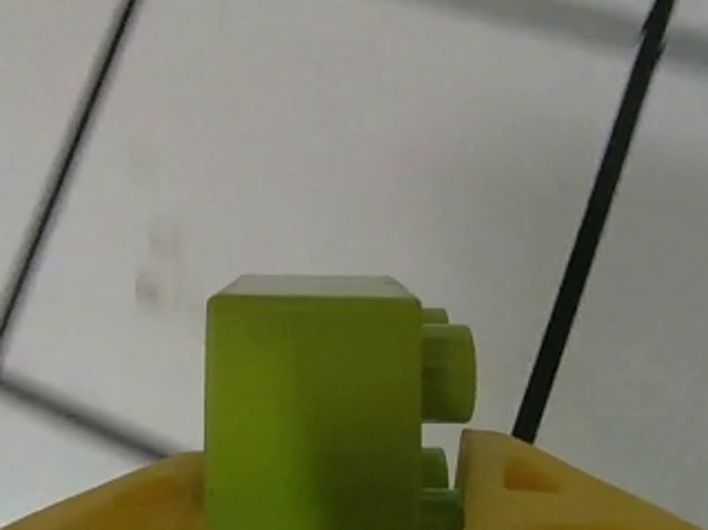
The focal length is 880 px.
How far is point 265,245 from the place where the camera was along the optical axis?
0.163 metres

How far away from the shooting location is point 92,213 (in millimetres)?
170

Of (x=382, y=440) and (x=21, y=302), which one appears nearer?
(x=382, y=440)

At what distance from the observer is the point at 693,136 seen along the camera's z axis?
0.495 feet

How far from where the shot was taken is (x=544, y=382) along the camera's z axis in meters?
0.152

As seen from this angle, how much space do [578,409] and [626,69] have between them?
59 millimetres

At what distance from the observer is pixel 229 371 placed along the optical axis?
0.065 meters

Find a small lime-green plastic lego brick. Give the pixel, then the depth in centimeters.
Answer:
(307,400), 6.5 centimeters

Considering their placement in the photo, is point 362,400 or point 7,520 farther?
point 7,520

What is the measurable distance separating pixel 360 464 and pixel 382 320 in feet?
0.034

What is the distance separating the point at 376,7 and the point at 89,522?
11.7 cm

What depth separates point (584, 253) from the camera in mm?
152

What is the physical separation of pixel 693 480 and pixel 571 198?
0.049 meters

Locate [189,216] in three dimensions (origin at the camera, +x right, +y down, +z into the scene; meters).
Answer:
(-0.031, -0.009, 0.166)

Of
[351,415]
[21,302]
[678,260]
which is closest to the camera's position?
[351,415]

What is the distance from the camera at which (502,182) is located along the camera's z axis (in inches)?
6.14

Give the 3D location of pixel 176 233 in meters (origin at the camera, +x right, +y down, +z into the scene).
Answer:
(-0.034, -0.006, 0.167)

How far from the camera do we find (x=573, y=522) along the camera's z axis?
75 millimetres
